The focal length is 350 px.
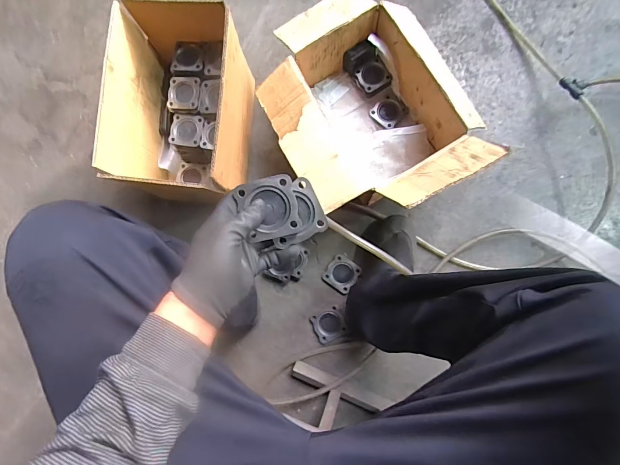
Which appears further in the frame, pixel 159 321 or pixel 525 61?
pixel 525 61

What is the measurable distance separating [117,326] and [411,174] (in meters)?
0.50

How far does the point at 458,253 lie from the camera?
0.76 m

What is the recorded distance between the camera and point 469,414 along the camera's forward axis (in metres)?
0.34

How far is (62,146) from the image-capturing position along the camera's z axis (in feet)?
2.97

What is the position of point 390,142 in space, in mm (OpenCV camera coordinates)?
(172, -192, 751)

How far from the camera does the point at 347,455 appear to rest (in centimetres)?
36.7

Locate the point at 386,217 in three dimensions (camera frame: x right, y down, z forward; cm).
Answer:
(16.8, -3.5, 78.2)

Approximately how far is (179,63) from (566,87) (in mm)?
807

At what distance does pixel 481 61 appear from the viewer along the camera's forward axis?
81.4cm

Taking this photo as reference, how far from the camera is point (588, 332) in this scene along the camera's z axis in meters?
0.31

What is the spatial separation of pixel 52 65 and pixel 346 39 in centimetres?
80.7

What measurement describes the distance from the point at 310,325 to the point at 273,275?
0.455 ft

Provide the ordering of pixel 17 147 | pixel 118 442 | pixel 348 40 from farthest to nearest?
pixel 17 147
pixel 348 40
pixel 118 442

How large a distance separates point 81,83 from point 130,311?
856 millimetres

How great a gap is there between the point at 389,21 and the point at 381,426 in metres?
0.71

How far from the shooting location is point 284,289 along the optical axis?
0.81 metres

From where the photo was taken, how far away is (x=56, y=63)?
92.7cm

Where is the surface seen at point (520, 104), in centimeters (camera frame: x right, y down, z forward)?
(46.7, -28.6, 78.9)

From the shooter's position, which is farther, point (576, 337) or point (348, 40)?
point (348, 40)

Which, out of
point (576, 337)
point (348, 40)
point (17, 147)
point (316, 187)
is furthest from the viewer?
point (17, 147)

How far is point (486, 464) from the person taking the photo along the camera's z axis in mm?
322

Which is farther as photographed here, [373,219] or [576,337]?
[373,219]
